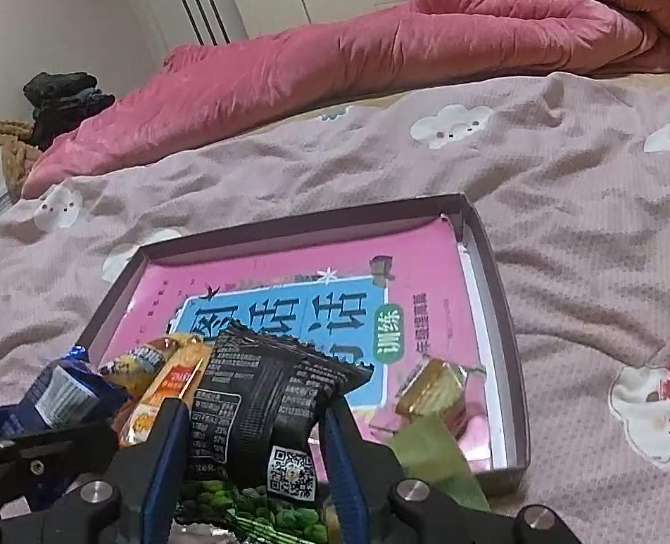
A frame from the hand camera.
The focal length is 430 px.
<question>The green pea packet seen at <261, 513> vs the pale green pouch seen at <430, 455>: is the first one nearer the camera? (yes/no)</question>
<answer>yes</answer>
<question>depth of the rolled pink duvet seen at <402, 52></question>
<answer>65.9 centimetres</answer>
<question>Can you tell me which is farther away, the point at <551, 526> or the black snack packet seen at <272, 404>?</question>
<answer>the black snack packet seen at <272, 404></answer>
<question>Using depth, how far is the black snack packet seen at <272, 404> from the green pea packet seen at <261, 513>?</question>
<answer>3.1 centimetres</answer>
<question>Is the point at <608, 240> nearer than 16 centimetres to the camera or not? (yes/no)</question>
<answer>no</answer>
